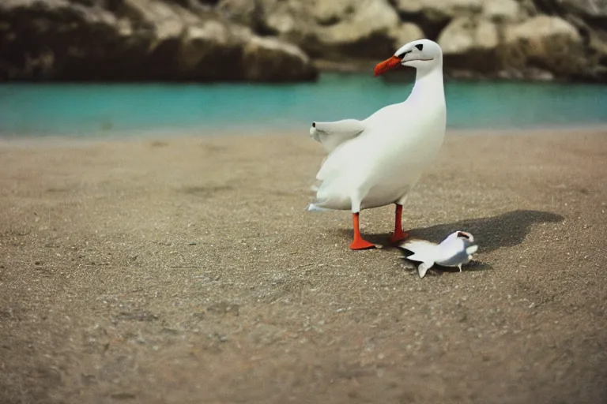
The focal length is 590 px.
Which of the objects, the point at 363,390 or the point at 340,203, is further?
the point at 340,203

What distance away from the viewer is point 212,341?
72.4 inches

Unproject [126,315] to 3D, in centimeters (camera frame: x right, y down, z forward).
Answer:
(-61, 39, 203)

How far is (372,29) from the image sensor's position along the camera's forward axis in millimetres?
16922

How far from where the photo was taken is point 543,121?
8898 mm

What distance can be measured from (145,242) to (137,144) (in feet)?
12.0

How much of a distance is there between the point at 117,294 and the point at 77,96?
9.80 m

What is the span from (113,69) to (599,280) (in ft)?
44.4

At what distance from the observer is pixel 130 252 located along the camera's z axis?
2.69 metres

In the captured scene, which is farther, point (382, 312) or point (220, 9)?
point (220, 9)

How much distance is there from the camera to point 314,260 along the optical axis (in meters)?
2.52

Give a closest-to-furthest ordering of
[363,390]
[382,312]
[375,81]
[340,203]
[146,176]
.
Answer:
[363,390] < [382,312] < [340,203] < [146,176] < [375,81]

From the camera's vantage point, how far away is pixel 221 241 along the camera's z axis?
9.39ft

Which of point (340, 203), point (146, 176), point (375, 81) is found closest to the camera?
point (340, 203)

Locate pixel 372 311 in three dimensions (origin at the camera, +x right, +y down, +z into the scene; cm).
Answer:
(24, 38, 202)

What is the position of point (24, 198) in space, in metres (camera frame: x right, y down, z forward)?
(-1.75, -0.02, 3.70)

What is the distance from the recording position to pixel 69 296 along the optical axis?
218cm

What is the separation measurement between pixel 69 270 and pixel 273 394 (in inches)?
50.8

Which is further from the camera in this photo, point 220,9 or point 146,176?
point 220,9

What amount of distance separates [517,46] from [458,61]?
1.61 m

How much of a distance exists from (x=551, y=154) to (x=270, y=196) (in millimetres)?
2997

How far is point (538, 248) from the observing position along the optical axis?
2623 millimetres

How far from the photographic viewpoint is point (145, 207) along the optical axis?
11.6ft
